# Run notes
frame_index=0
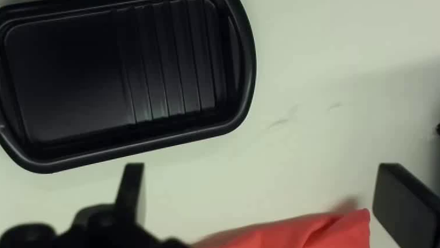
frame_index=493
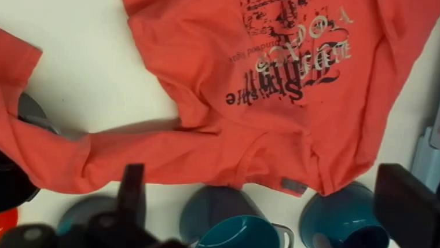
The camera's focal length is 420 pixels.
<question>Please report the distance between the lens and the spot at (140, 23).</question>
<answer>43.2 cm</answer>
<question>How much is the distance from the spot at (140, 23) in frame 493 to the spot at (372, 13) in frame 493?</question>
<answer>28.1 cm</answer>
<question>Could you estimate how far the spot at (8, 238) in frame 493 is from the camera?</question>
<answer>10.2 cm</answer>
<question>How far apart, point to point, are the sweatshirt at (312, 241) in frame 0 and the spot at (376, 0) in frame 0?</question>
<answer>28.2 cm</answer>
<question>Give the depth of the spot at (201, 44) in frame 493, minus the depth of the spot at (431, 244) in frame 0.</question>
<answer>32.9 cm</answer>
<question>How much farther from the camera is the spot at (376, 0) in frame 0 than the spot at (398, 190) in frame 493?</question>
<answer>34.2 cm</answer>
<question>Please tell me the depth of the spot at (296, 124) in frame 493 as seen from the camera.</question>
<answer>54.9 cm</answer>
